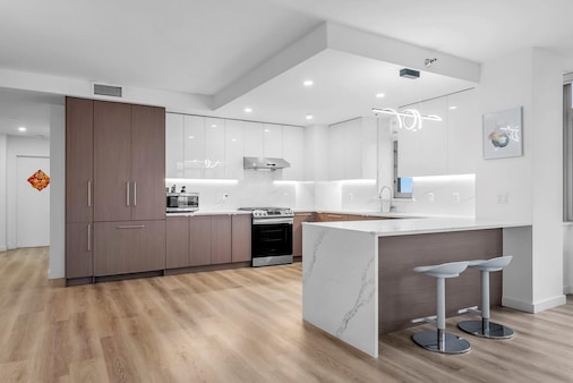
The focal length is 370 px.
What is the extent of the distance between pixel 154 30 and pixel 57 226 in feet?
10.7

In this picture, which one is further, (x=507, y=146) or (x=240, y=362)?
(x=507, y=146)

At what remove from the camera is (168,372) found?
245cm

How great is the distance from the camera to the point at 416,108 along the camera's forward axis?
17.4 feet

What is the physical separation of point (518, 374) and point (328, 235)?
60.5 inches

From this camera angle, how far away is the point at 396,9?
9.74 feet

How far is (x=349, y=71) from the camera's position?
12.4 feet

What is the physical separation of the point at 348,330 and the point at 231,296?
176 centimetres

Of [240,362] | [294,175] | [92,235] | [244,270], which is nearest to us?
[240,362]

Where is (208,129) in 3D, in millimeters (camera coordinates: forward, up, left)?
(6086, 1018, 1282)

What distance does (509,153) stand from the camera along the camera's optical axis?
13.0ft

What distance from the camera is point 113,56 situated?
392cm

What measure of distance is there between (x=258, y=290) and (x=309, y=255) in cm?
144

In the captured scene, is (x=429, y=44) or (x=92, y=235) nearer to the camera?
(x=429, y=44)

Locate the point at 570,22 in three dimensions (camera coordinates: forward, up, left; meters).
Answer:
(3.27, 1.44, -2.40)

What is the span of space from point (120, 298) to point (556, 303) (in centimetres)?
466

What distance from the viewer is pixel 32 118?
6.04m

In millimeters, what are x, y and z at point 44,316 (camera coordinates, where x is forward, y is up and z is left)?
(3521, -1203, 2329)

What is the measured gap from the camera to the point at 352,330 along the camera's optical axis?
291 cm

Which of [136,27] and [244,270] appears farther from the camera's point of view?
[244,270]

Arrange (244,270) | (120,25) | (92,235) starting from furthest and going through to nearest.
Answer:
(244,270) > (92,235) > (120,25)

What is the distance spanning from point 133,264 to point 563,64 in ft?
18.9

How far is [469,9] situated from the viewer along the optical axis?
2996 mm
